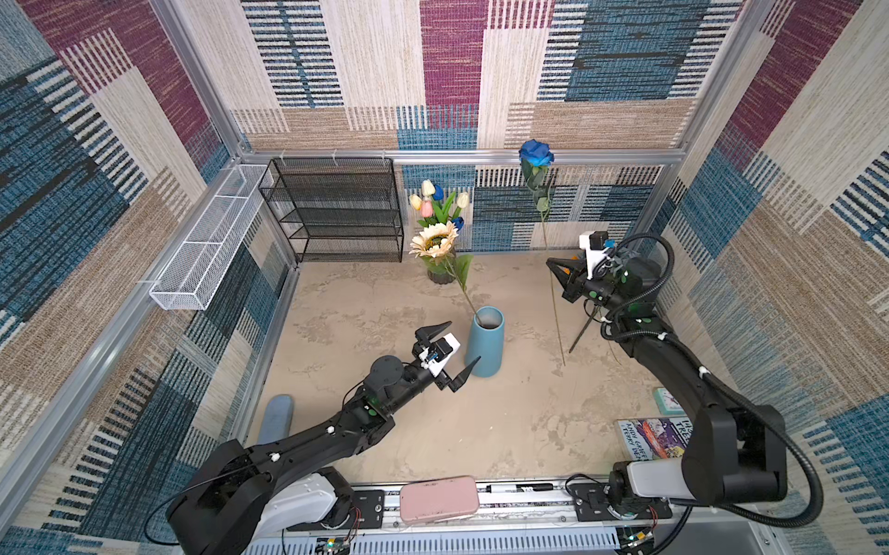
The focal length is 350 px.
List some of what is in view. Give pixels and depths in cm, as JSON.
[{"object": "black wire shelf rack", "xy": [328, 209], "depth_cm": 113.0}, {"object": "white wire mesh basket", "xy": [203, 257], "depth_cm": 75.4}, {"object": "grey blue oval object", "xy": [277, 419], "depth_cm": 84.0}, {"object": "pink pencil case", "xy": [458, 497], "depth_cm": 74.7}]
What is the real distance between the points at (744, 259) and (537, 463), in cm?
66.1
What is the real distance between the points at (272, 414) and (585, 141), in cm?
108.6
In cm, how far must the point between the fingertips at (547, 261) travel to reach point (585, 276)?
10.8
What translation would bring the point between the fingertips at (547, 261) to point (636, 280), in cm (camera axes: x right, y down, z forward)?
11.3, 4.8, -16.5
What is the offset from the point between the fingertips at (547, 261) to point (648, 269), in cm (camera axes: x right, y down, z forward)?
13.4, 2.9, -16.4
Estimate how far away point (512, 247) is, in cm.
128.3
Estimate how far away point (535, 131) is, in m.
0.948
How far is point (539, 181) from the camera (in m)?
0.731
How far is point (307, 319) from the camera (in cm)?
106.6
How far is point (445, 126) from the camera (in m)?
0.930
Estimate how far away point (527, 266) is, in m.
1.212
